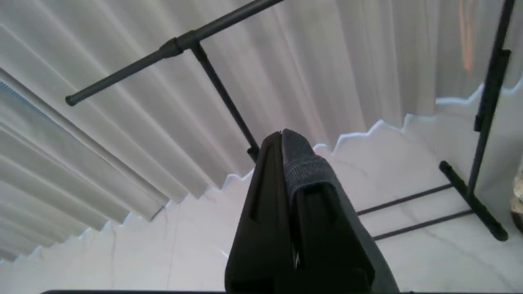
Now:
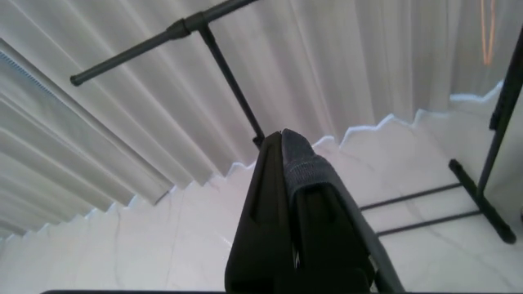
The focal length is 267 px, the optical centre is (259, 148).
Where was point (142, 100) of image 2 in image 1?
[135, 116]
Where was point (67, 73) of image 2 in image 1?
[60, 93]
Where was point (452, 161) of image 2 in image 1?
[442, 162]
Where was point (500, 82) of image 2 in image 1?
[481, 84]
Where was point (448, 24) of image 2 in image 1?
[428, 32]
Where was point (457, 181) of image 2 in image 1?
[448, 182]
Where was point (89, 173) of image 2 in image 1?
[83, 192]
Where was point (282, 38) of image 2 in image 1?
[271, 51]
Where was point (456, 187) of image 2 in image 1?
[447, 188]
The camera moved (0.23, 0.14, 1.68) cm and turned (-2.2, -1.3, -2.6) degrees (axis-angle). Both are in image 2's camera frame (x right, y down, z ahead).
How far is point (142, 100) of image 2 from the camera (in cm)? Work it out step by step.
Match in image 1: (135, 116)
Lens distortion: small
Without the rotation = (135, 116) rotated by (2.2, 1.3, 2.6) degrees = (143, 100)
Disparity in x = 143 - 142 = 1 px, too small to triangulate
Depth ≈ 135.7 cm
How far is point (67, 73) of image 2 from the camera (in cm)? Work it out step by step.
Match in image 1: (60, 93)
Lens distortion: small
Without the rotation = (60, 93) rotated by (2.2, 1.3, 2.6) degrees = (70, 74)
Disparity in x = 70 - 67 = 3 px, too small to triangulate
Depth ≈ 120.5 cm
